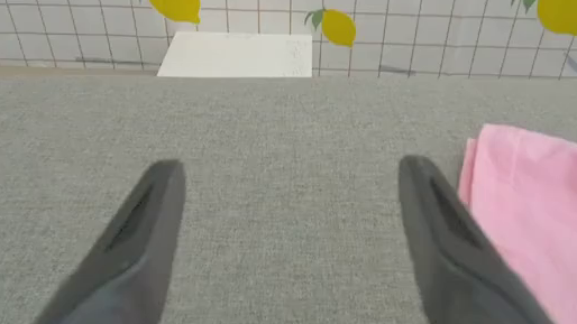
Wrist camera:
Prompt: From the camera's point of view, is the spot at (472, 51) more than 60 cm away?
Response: Yes

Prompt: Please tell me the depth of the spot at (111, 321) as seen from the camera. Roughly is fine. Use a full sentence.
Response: Measured from the camera, the spot at (111, 321) is 8 cm away.

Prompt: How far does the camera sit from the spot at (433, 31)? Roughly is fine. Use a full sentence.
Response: Along the camera's viewing axis, the spot at (433, 31) is 84 cm out.

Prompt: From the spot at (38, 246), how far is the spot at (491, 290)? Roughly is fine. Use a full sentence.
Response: The 3D distance between the spot at (38, 246) and the spot at (491, 290) comes to 21 cm.

